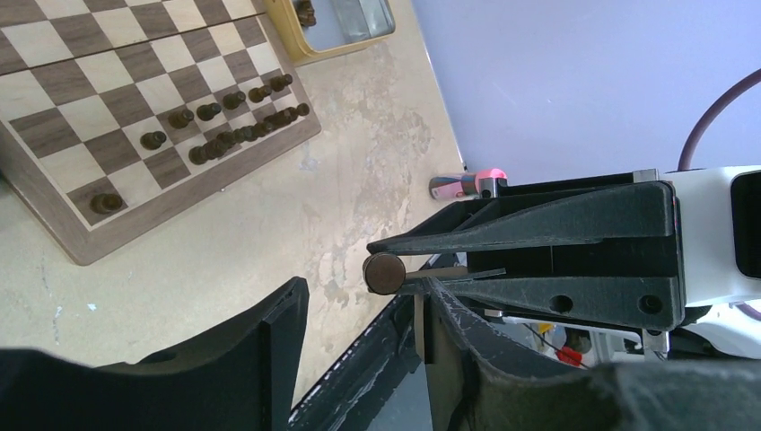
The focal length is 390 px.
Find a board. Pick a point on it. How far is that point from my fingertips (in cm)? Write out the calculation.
Where the fingertips would meet: pixel (366, 284), depth ≈ 14.8 cm
Board: pixel (83, 102), depth ≈ 30.4 cm
Ahead = object depth - fingertip depth = 30.4 - 14.8 = 15.6 cm
Right of the fingertips ≈ -23.4 cm
Down from the fingertips ≈ -11.8 cm
Distance = √(ahead² + right² + down²) = √(15.6² + (-23.4)² + (-11.8)²) = 30.5 cm
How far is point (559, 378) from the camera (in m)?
0.04
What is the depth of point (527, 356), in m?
0.07
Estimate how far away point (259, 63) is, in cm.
42.3
